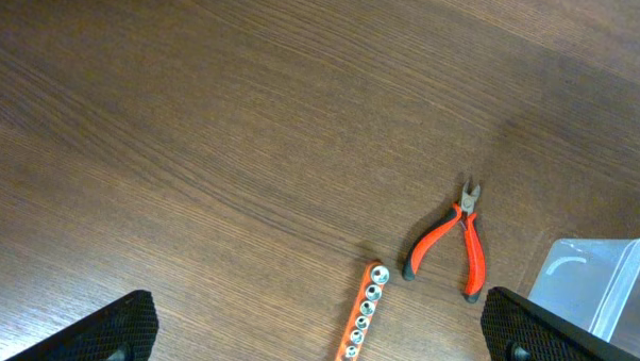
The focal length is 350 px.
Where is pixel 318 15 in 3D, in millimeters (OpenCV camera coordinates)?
(-1, -163, 342)

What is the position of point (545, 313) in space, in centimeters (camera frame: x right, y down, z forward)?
(5.0, 2.9, 7.4)

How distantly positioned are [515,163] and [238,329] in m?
0.304

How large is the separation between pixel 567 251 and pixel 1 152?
1.765 ft

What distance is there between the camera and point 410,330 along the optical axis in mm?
313

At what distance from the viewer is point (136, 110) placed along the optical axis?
32.8 centimetres

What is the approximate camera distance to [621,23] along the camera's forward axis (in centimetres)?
34.9

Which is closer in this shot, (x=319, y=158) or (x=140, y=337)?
(x=140, y=337)

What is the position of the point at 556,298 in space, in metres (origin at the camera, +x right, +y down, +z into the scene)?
(0.208, 0.104, 0.297)

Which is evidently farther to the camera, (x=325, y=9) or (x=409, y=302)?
(x=325, y=9)

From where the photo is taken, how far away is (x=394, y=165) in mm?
329

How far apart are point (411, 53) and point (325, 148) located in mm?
128

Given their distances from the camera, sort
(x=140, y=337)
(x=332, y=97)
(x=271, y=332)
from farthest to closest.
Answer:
(x=332, y=97) → (x=271, y=332) → (x=140, y=337)

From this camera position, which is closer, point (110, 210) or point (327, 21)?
point (110, 210)

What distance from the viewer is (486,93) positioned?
13.32 inches

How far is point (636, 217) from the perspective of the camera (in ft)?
1.079

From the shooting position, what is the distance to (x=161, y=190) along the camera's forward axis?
12.64 inches

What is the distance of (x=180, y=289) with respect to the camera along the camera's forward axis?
1.026ft

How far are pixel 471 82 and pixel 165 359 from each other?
0.388m

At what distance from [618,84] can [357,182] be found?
0.926 feet

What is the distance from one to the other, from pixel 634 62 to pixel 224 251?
44.6 cm

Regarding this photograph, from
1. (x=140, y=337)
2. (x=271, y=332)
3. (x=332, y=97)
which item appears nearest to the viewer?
(x=140, y=337)

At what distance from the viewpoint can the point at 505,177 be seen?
330mm
